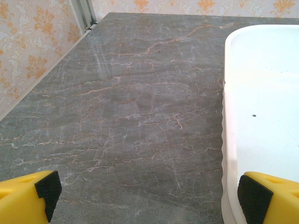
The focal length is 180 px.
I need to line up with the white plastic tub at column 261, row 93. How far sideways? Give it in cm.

13.8 centimeters right, more or less.

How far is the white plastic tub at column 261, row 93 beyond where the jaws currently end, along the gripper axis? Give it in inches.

About 5.8 inches along the axis.

